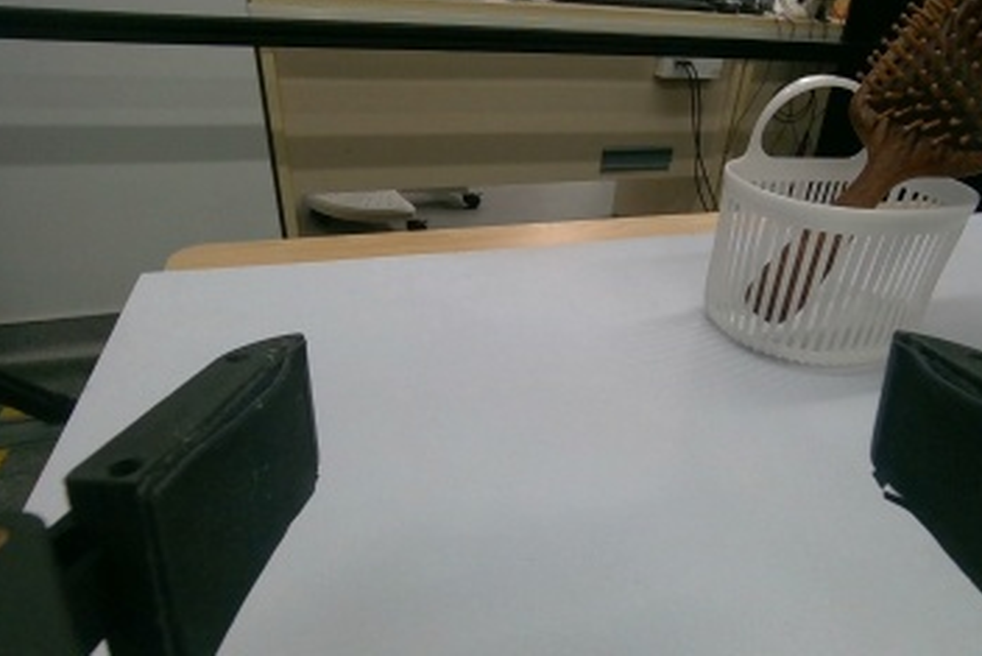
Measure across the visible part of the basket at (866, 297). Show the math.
Physical size ≈ 12.3 cm
Opposite edges: (727, 177), (934, 281)
Size in pixels = √((934 − 727)² + (281 − 177)²) = 232 px
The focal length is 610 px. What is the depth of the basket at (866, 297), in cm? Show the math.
Distance = focal length × physical size / size in pixels = 610 × 12.3 / 232 = 32.3 cm
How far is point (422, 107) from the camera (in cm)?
137.4
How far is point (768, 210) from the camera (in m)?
0.30
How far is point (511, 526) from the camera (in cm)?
22.9
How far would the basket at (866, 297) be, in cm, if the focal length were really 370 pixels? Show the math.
Distance = focal length × physical size / size in pixels = 370 × 12.3 / 232 = 19.6 cm
